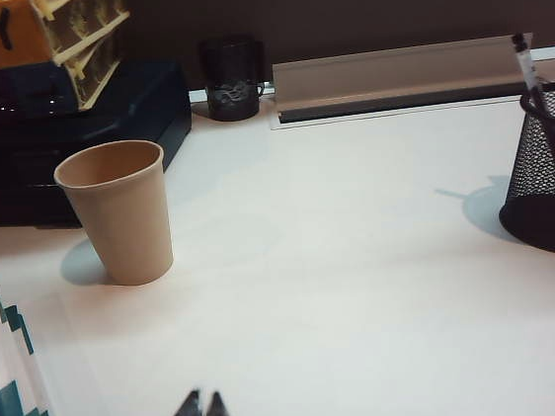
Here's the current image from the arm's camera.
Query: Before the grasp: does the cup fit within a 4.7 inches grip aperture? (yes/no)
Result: Yes
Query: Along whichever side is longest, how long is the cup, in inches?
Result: 4.3 inches
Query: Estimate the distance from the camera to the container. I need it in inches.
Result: 12.6 inches
